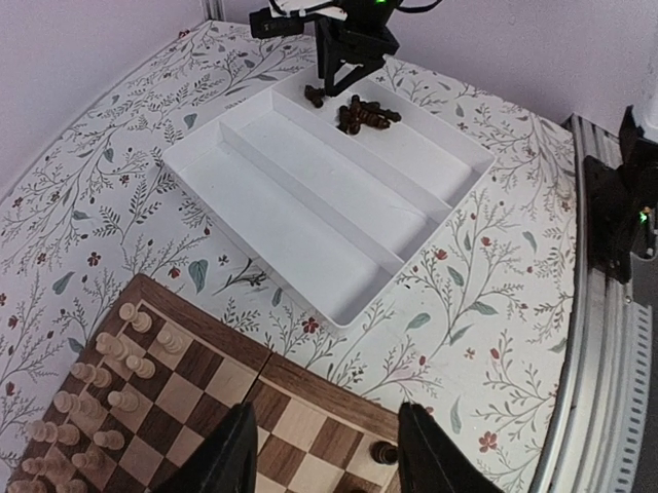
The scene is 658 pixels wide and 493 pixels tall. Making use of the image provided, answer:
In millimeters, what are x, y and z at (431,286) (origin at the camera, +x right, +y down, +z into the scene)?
(97, 41, 312)

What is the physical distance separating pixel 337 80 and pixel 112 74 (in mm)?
402

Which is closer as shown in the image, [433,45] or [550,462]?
[550,462]

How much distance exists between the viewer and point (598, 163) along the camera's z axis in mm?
406

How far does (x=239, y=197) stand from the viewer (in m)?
0.353

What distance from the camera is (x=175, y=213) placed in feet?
1.126

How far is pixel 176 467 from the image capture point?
202 millimetres

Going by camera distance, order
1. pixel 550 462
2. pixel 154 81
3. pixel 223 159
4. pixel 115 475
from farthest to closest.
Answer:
1. pixel 154 81
2. pixel 223 159
3. pixel 550 462
4. pixel 115 475

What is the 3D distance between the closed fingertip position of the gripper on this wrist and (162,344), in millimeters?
181

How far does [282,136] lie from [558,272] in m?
0.351

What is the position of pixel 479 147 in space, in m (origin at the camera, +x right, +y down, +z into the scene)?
(0.174, -0.108, 0.364)

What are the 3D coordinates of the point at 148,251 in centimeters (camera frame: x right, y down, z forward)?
(-17.8, 0.9, 32.0)

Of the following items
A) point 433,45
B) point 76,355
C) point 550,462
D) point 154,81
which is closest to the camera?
point 550,462

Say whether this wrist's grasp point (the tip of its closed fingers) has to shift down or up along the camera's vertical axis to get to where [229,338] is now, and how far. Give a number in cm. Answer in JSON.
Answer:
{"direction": "down", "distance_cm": 2.2}

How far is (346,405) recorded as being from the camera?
9.23 inches

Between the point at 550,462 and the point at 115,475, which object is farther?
the point at 550,462

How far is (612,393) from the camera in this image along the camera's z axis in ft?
0.826

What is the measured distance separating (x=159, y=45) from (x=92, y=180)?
348mm

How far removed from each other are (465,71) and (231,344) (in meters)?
0.547

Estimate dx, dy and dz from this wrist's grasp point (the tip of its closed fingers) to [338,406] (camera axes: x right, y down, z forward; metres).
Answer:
(0.008, 0.067, 0.141)

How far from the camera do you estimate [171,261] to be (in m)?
0.316

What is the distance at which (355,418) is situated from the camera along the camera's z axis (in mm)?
230

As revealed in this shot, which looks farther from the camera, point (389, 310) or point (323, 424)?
point (389, 310)

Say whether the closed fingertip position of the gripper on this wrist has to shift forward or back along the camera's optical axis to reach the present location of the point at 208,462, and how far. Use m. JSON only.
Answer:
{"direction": "back", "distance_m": 0.032}

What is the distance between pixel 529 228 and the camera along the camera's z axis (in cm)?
35.0

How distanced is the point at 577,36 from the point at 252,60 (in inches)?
20.27

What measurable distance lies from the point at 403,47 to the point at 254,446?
2.002 ft
